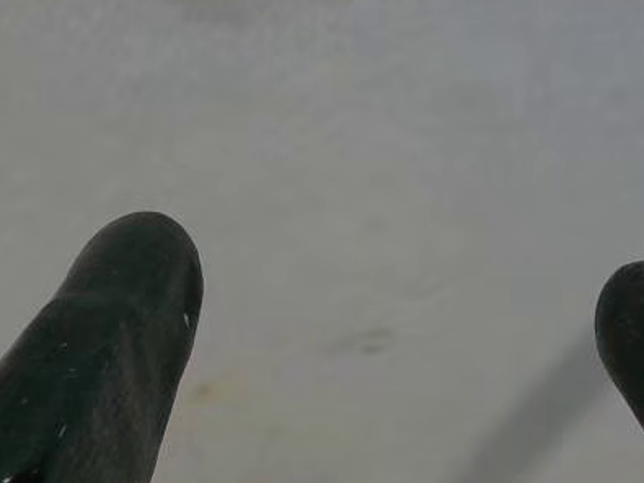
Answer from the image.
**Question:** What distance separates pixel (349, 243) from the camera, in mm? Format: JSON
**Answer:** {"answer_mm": 257}

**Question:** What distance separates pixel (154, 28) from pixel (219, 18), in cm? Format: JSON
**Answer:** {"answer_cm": 1.9}

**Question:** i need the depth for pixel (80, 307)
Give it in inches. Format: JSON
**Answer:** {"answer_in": 3.0}

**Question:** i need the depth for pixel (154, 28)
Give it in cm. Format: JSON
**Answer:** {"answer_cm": 20.0}

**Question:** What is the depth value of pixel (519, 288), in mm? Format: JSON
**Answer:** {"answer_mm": 281}

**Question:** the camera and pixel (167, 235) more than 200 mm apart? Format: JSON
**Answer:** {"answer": false}

